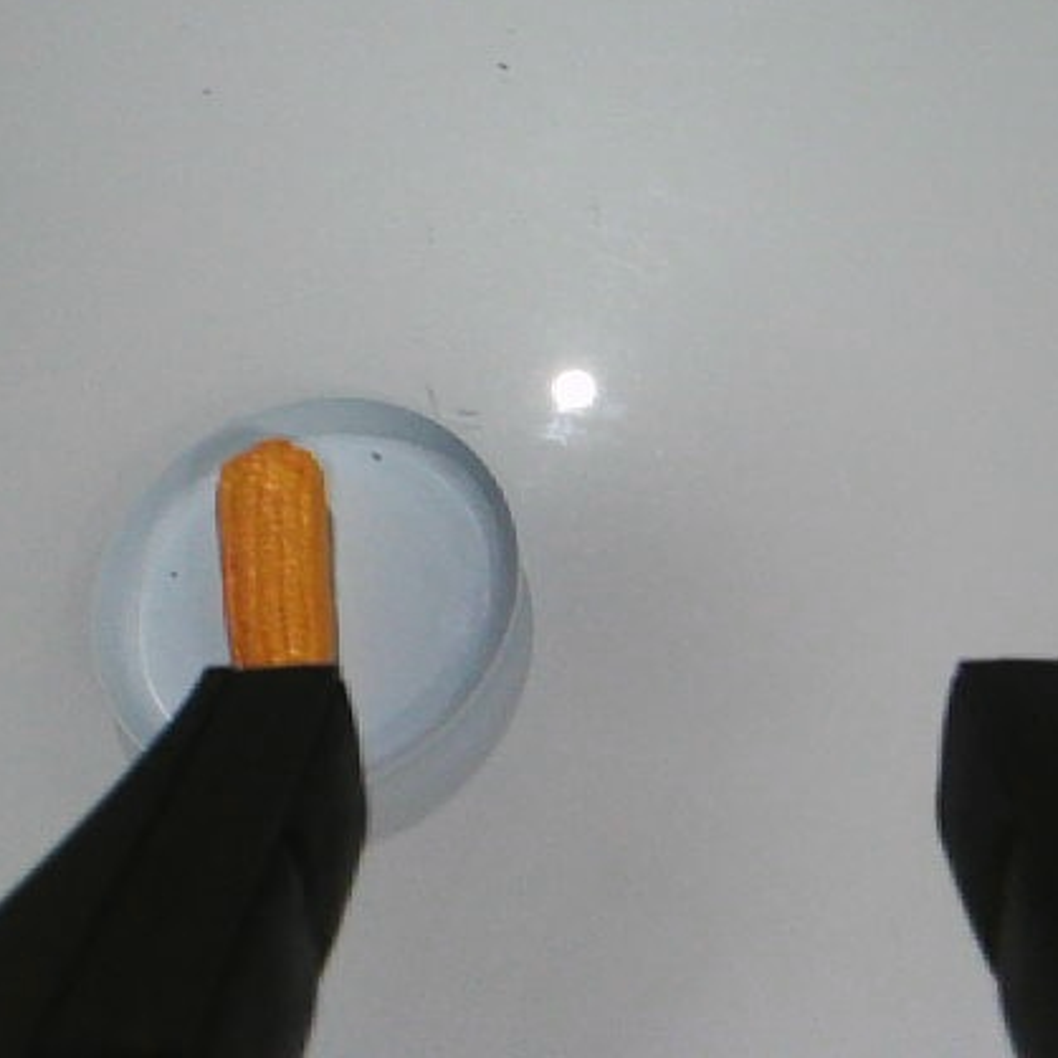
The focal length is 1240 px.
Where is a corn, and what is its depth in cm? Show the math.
Pixel: (269, 489)
Edges: (220, 559), (331, 549)
Size in the image = √((331 − 220)² + (559 − 549)²) = 111 px
True size ≈ 4.5 cm
Distance = focal length × true size ÷ size in the image = 1240 × 4.5 ÷ 111 = 50.3 cm
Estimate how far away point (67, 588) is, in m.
0.558
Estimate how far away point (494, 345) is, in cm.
60.7
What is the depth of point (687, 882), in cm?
49.4
